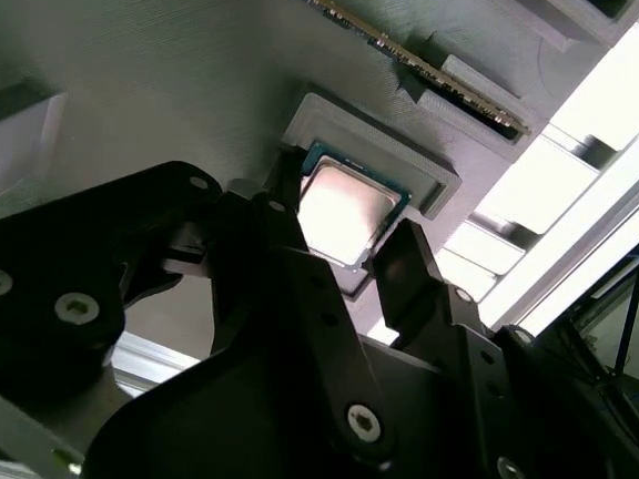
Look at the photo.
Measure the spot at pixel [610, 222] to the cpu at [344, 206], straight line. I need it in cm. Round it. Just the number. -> 11
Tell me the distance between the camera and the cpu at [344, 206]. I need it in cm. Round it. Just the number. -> 15
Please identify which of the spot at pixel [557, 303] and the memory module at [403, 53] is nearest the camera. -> memory module at [403, 53]
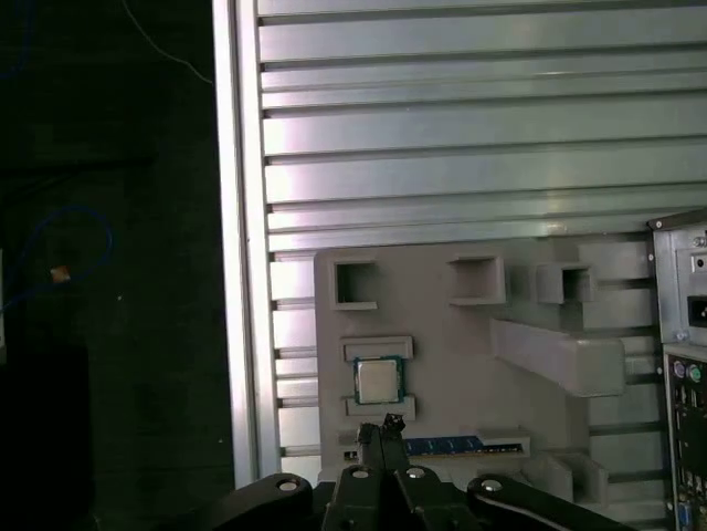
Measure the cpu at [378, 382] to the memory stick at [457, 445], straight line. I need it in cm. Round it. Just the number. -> 8
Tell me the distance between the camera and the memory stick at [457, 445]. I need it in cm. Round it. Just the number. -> 34
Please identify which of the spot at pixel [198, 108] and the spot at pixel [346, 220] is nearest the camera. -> spot at pixel [346, 220]
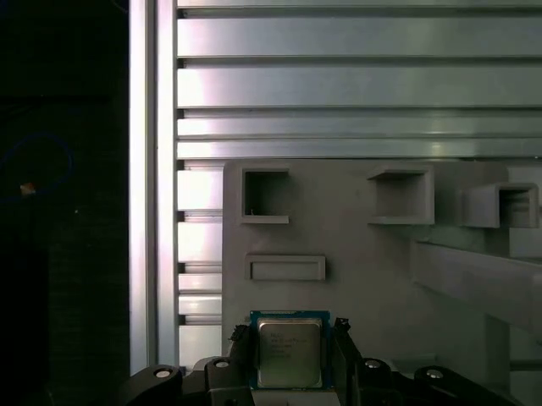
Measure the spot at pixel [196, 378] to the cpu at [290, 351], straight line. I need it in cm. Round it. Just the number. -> 5
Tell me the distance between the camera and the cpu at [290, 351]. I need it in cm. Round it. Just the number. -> 15
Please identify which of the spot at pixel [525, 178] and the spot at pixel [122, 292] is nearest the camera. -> spot at pixel [525, 178]
